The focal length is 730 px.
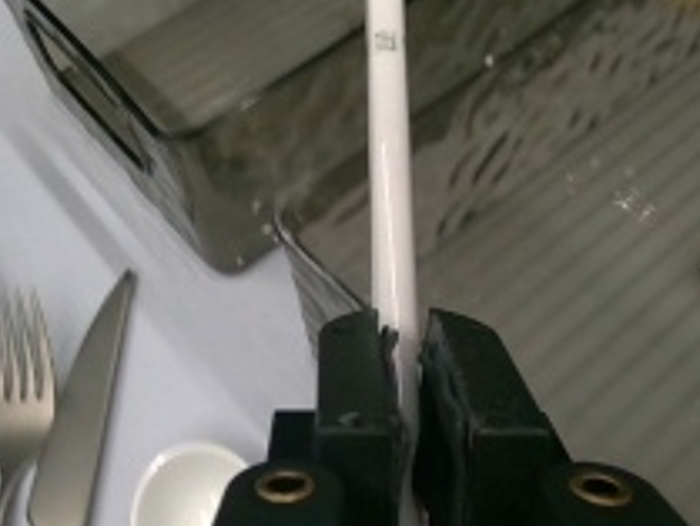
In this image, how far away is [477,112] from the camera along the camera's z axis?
237 mm

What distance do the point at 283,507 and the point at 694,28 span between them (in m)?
0.32

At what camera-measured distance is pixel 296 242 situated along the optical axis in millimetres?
193

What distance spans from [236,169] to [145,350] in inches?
3.08

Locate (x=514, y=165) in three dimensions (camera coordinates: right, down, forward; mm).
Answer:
(61, -36, 280)

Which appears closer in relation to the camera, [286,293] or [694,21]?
[286,293]

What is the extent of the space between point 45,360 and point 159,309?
4.5 centimetres

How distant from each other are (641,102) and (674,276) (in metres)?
0.09

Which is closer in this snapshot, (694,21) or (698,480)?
(698,480)

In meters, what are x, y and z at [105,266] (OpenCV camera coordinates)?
(-0.097, 0.002, 0.286)

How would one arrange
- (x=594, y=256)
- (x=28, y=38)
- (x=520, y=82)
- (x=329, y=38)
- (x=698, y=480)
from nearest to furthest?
(x=698, y=480) < (x=520, y=82) < (x=594, y=256) < (x=28, y=38) < (x=329, y=38)

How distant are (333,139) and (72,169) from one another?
5.07 inches

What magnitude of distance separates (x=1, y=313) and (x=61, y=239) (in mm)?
39

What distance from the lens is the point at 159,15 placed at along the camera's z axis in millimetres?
364

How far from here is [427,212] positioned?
0.26 m

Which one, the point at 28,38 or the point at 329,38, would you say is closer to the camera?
the point at 28,38

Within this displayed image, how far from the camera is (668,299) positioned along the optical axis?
25.9cm

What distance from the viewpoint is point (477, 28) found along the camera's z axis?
280mm

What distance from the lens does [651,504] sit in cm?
6.5

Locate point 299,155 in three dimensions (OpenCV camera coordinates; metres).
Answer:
(-0.018, -0.037, 0.254)

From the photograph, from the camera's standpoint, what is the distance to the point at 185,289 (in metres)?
0.28

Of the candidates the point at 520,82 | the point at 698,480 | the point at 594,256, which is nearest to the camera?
the point at 698,480

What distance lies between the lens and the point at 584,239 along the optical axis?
0.905 ft
